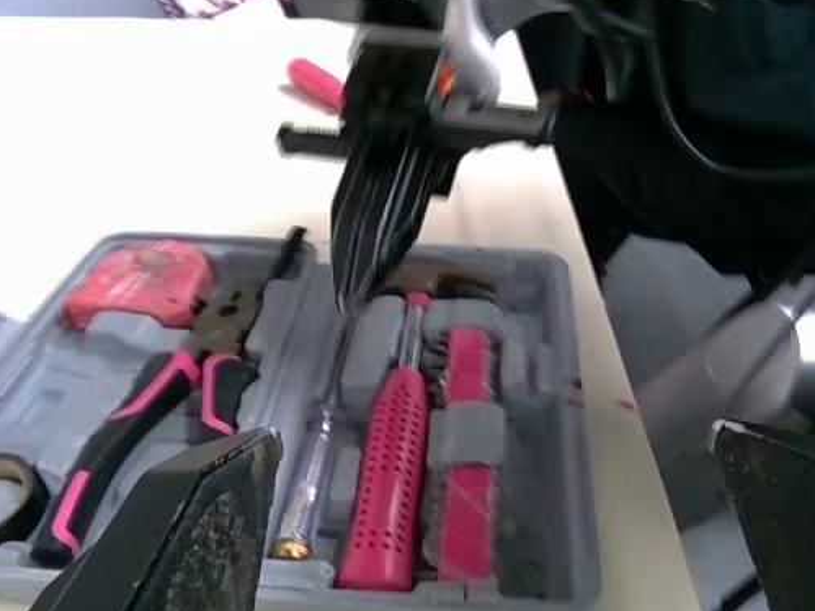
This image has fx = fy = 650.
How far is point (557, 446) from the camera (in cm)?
24.2
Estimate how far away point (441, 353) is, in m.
0.277
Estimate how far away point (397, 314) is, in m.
0.293
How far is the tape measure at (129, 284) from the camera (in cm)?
30.4
